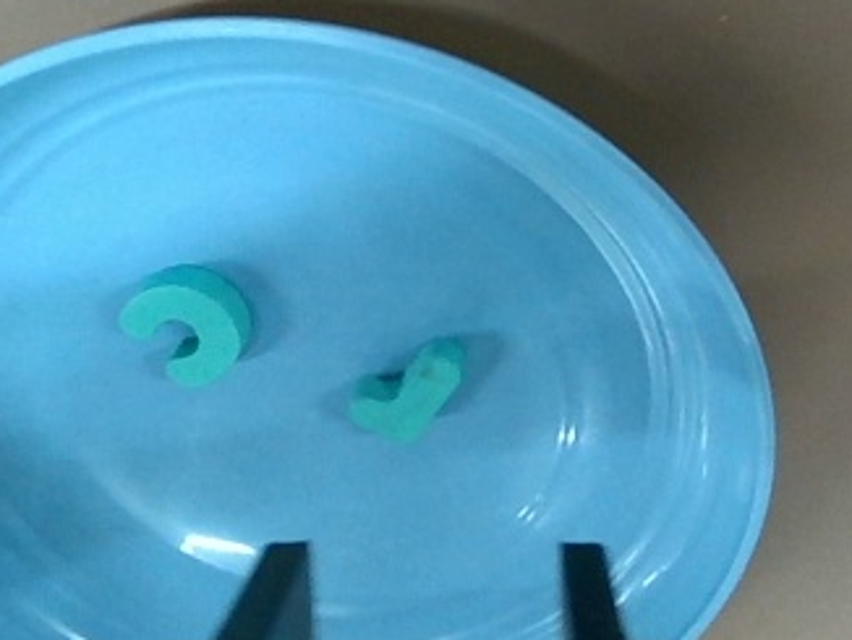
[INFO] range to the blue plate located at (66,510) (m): 0.23
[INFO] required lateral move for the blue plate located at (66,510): left
